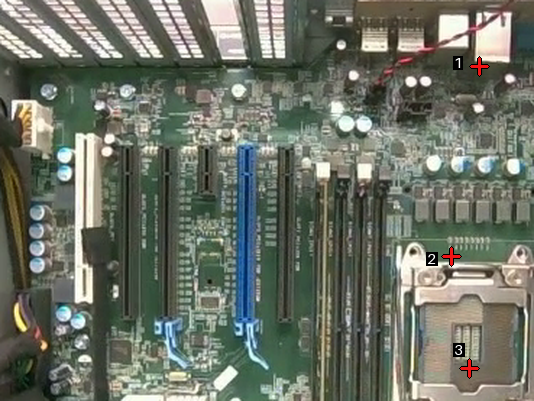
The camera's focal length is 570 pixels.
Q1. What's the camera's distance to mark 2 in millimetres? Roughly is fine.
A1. 292 mm

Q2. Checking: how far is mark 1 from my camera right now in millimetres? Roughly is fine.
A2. 278 mm

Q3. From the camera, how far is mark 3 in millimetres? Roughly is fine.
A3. 284 mm

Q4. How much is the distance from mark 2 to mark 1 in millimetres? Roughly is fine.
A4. 95 mm

